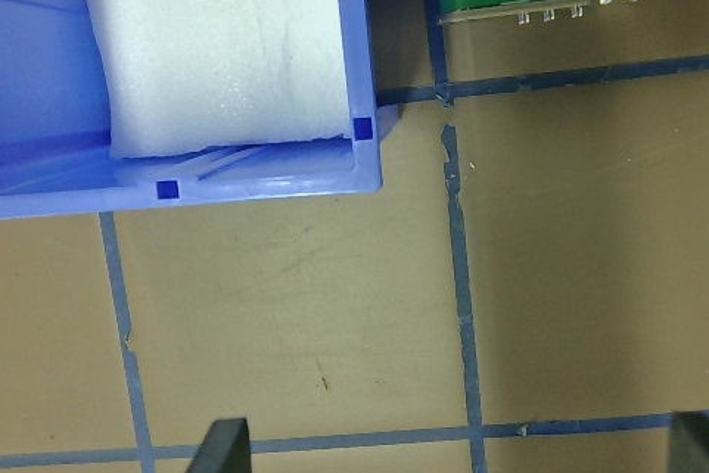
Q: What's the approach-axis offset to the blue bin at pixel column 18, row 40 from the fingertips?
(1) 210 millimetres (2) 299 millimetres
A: (1) 210 millimetres
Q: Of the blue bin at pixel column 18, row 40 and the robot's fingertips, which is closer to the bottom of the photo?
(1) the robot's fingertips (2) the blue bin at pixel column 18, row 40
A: (1) the robot's fingertips
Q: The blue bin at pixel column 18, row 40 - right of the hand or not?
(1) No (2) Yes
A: (1) No
